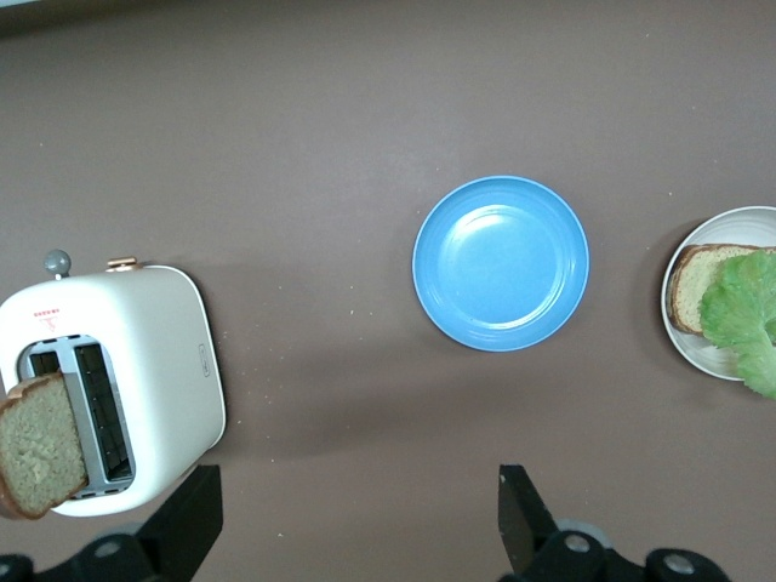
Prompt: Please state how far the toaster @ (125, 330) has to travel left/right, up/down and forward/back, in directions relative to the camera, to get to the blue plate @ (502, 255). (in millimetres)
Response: right by 363, up by 78, forward by 131

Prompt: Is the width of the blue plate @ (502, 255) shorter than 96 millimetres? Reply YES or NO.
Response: NO

